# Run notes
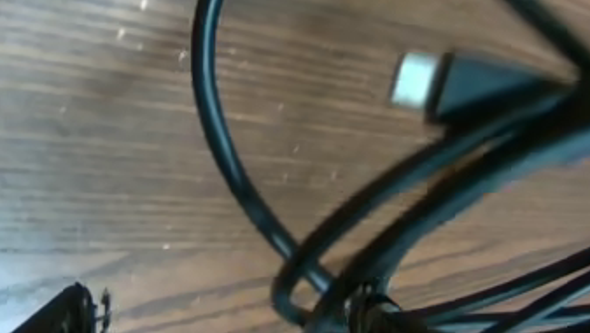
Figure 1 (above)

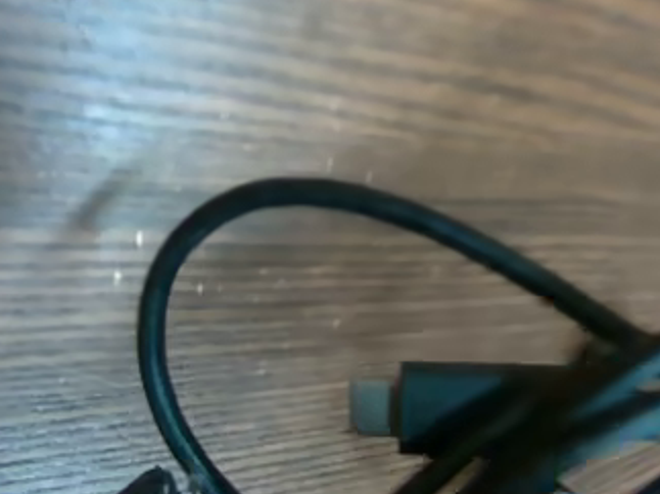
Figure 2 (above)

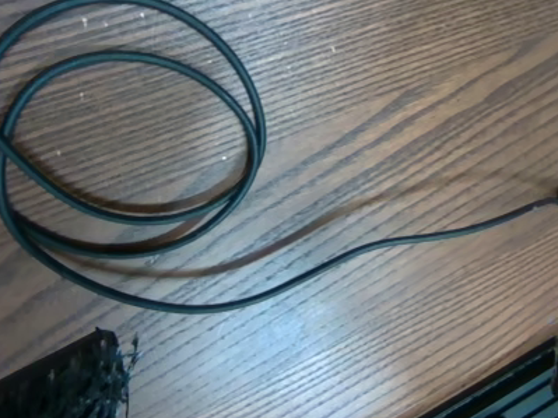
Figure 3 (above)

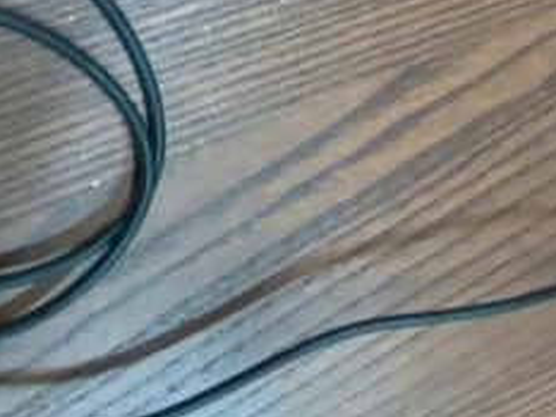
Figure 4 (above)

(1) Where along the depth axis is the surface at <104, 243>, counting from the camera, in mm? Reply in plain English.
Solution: It's roughly 207 mm from the lens.
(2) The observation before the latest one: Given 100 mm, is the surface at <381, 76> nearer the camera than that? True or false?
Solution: False
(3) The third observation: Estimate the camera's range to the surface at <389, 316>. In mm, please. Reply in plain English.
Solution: 257 mm, roughly.
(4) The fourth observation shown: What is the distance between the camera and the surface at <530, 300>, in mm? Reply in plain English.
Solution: It's roughly 261 mm from the lens.
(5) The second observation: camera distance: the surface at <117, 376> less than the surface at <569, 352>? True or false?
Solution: True
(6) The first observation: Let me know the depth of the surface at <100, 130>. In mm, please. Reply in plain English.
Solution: The surface at <100, 130> sits about 163 mm away.
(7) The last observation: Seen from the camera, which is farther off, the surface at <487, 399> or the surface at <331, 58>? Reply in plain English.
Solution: I think the surface at <487, 399>.
